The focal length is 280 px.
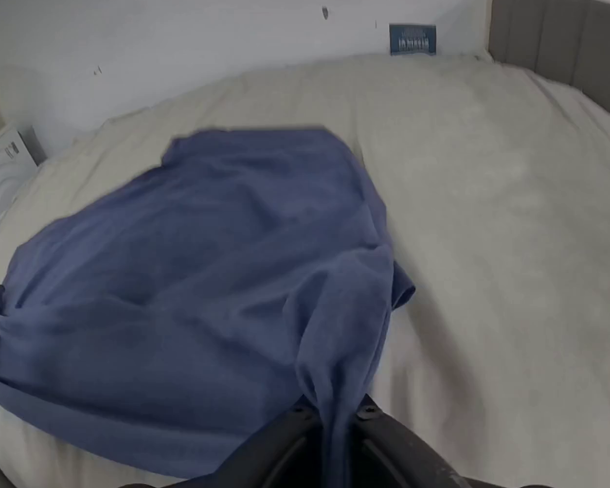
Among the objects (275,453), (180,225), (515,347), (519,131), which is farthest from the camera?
(519,131)

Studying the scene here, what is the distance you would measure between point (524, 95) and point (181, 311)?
62.8 cm

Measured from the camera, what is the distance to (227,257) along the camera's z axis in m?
0.202

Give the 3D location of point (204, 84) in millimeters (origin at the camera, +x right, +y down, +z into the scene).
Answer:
(-421, -643, 970)

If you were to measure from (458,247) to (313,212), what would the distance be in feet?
0.375

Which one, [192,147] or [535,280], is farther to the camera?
[192,147]

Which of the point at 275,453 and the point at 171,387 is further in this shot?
the point at 171,387

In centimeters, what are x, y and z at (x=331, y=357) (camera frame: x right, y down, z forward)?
(1.1, 5.2, 11.8)

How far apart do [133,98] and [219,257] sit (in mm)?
1240

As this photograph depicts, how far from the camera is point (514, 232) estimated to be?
0.183 metres

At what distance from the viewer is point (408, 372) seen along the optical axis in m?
0.134

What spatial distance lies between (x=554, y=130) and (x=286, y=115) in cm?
41.4

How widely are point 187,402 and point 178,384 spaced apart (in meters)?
0.012

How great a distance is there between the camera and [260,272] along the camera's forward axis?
186mm

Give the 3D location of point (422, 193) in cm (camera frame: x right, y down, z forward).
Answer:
(10.5, -4.8, 23.2)

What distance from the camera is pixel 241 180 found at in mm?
262

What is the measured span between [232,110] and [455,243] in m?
0.480

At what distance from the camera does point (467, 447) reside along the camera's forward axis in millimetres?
96

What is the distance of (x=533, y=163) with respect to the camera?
0.236 m

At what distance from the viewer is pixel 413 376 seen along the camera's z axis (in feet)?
0.431

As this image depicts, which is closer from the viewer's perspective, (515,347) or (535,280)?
(515,347)

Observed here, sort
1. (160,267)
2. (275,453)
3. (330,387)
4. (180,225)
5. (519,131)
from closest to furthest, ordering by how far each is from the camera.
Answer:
(275,453) → (330,387) → (160,267) → (180,225) → (519,131)

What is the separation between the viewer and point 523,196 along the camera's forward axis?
20.8 cm
